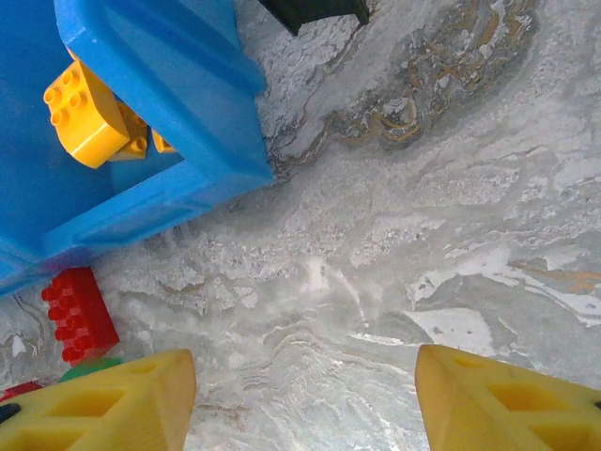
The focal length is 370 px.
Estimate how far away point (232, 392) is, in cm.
21.3
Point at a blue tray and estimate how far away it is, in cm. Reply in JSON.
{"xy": [170, 56], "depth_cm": 14.1}
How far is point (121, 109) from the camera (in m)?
0.229
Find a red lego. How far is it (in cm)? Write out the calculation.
Pixel: (86, 333)
Edge pixels: (55, 323), (105, 305)
Size in the image = √((105 - 55)² + (323 - 305)²) = 53 px
Actual size ≈ 3.7 cm
Distance from the camera = focal length · actual size / size in the image = 370 · 3.7 / 53 = 25.8 cm
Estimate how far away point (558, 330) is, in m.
0.142
